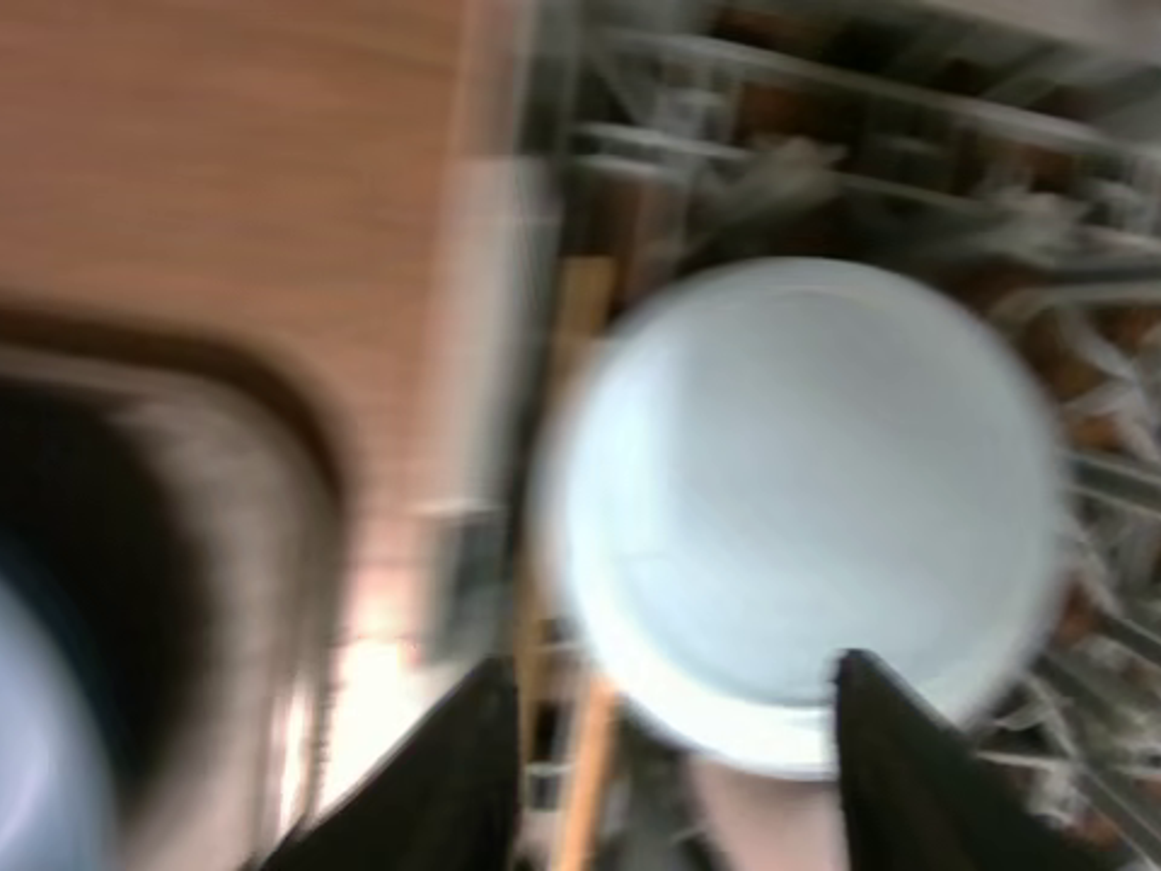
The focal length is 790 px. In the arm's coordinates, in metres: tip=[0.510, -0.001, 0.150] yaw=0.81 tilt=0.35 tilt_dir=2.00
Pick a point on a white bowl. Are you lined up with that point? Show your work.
White bowl: at (799, 509)
Spot straight below the gripper: (621, 583)
Offset right in the picture: about 0.032 m
Offset up in the picture: about 0.015 m
Picture right, in the arm's axes = (cos(yaw), sin(yaw)) = (cos(0.81), sin(0.81)) = (0.689, 0.724)
Picture up, in the arm's axes = (-sin(yaw), cos(yaw)) = (-0.724, 0.689)
Move = offset right * picture right + offset up * picture up = 0.032 * (0.689, 0.724) + 0.015 * (-0.724, 0.689) = (0.011, 0.034) m
Target = tip + move = (0.510, -0.001) + (0.011, 0.034) = (0.521, 0.033) m
Length of the move = sqrt(0.011^2 + 0.034^2) = 0.036 m
Lined up (within 0.02 m)? 0.036 >= 0.02, so no
